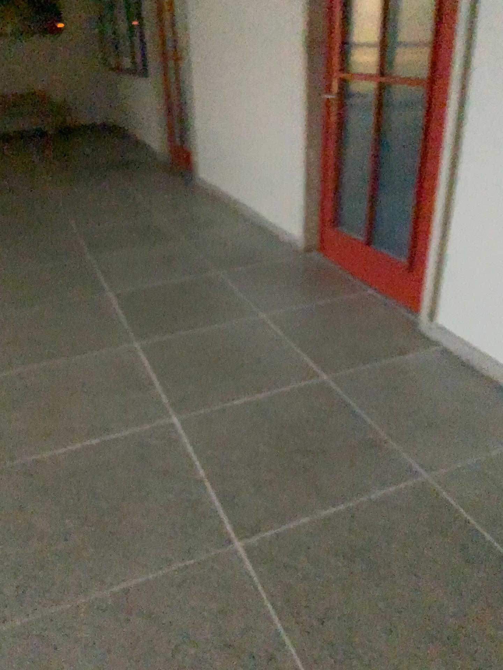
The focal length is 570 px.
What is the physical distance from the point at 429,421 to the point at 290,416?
53 cm

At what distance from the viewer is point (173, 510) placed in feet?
5.93

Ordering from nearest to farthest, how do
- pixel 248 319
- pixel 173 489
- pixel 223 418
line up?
pixel 173 489 < pixel 223 418 < pixel 248 319

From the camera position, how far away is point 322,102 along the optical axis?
11.1 feet

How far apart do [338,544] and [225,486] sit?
42cm

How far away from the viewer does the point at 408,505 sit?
5.90ft

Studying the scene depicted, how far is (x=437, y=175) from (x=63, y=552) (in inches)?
84.9

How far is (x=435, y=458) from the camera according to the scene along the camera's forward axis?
1985 mm

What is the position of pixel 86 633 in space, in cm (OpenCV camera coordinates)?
(-42, 78, 144)

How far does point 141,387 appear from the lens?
244 cm

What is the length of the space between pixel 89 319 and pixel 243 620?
197 cm

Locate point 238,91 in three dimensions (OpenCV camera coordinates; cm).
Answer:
(-9, -183, 439)

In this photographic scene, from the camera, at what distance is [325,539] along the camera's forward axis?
169 cm

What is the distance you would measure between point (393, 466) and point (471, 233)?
1088 millimetres

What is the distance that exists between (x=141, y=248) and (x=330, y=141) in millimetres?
1495

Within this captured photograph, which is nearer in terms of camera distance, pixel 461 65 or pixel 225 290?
pixel 461 65

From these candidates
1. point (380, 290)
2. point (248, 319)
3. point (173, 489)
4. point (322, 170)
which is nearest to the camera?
point (173, 489)

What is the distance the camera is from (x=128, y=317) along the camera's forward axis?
120 inches

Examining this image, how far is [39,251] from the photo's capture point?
13.3ft

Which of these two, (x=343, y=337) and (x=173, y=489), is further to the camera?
(x=343, y=337)

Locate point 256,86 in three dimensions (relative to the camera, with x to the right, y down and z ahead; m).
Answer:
(0.05, -1.74, 4.06)

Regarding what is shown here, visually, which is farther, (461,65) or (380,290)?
(380,290)

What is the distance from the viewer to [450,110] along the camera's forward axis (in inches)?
94.1
